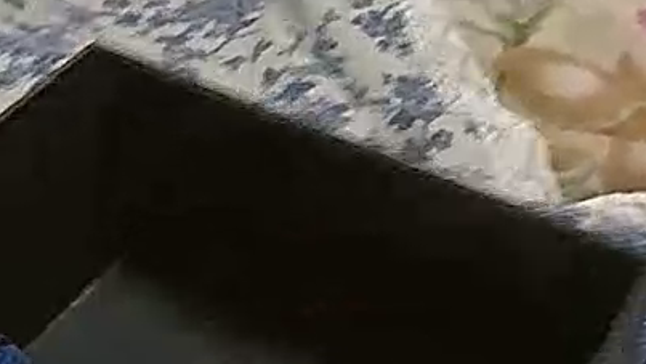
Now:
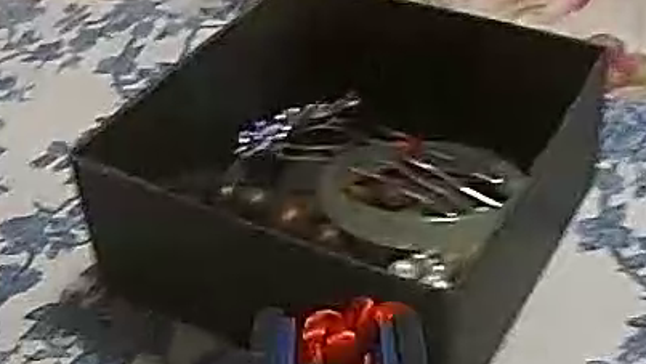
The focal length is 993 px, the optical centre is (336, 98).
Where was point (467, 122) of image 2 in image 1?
[389, 337]
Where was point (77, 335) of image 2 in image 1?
out of view
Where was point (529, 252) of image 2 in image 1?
out of view
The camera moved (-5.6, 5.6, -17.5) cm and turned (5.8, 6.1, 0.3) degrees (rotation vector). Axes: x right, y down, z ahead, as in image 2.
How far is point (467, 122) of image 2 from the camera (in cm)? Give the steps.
Match in image 1: (389, 337)
Lens distortion: small
With the camera's turn undone = (389, 337) rotated by (-5.8, -6.1, -0.3) degrees = (285, 446)
Shift in y = 446 - 122 = 324 px
Pixels from centre = 446 - 98 = 348 px
Depth = (focal length * move down - pixels from centre * move ahead) / shift = (993 * 5.6 - 348 * (-17.5)) / 324 = (5560.8 - (-6090)) / 324 = 11650.8 / 324 = 36.0 cm
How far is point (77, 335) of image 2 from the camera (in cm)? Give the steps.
Match in image 1: out of view, so can't triangulate
Depth ~ 30.7 cm
